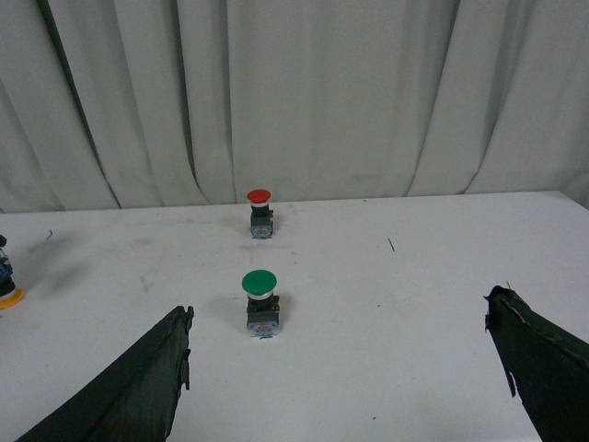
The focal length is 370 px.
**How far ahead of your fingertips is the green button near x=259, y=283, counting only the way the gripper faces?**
About 25.3 cm, forward only.

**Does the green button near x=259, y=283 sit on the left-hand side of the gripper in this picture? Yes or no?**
yes

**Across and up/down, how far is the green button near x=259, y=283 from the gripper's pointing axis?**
It's 5.0 cm to the left and 19.6 cm down in the gripper's frame.

